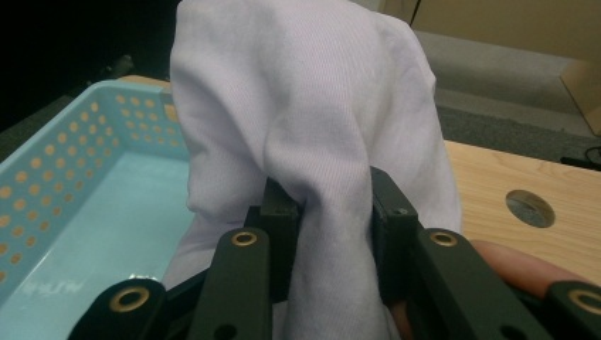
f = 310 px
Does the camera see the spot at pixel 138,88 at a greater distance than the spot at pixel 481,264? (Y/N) Y
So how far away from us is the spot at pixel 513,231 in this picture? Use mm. 309 mm
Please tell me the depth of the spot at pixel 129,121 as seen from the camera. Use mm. 318 mm
